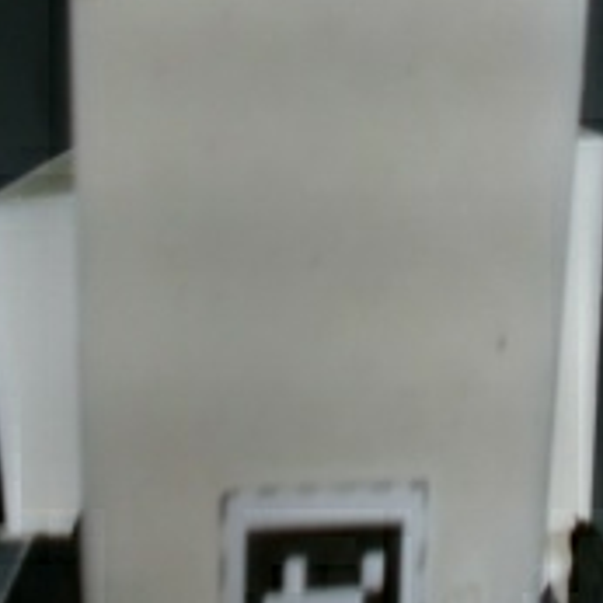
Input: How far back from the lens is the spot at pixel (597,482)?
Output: 26.0 cm
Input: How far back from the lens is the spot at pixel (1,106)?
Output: 23.2 cm
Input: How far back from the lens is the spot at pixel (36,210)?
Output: 10.4 cm
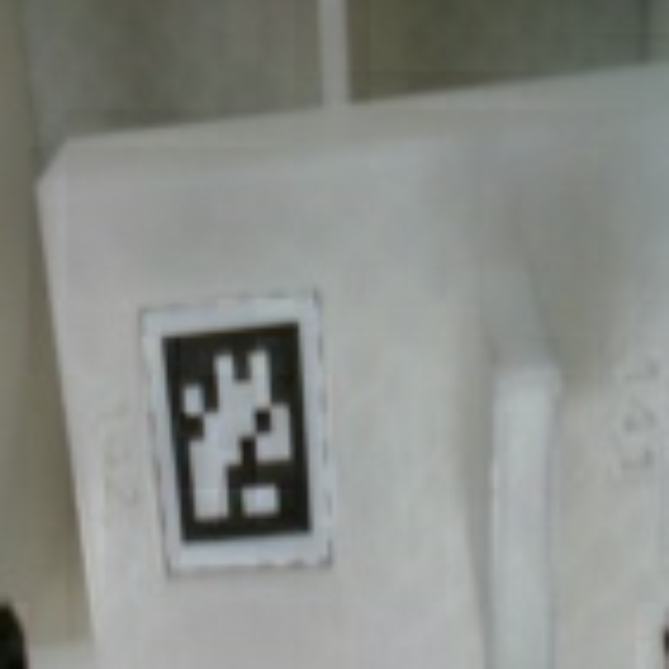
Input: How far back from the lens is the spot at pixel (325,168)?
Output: 9.9 cm
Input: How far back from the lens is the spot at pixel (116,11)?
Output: 14.6 cm
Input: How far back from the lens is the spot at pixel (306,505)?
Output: 11.1 cm
